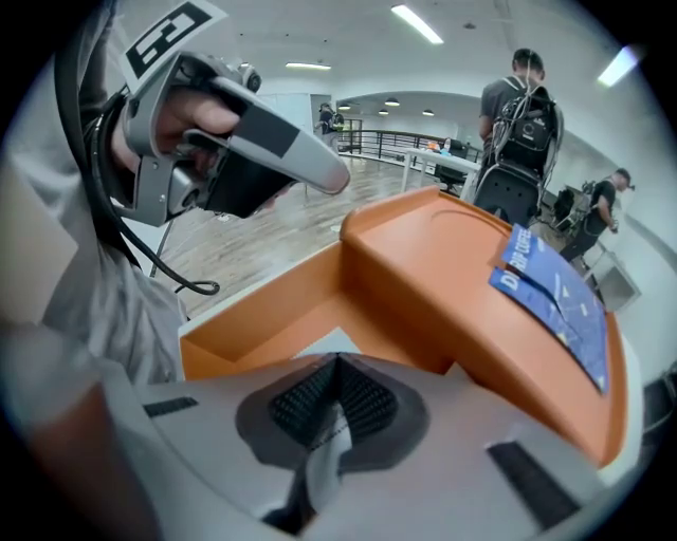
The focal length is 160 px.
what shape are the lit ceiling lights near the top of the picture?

they're long, thin rectangular bars.

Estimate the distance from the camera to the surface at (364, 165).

3762mm

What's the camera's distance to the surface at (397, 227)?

110mm

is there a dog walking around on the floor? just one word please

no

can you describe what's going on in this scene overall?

it's a wide fisheye view of a bright indoor room with a wood-look floor, ceiling lights and a few people wearing gear on their backs. up close there's an open orange container with a blue packet resting on it, and a hand holding a grey gripper device on the left. another grey gripper fills the bottom of the view.

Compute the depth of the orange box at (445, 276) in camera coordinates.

79mm

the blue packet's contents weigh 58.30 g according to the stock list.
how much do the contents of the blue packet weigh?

the contents of the blue packet weigh 58.30 g.

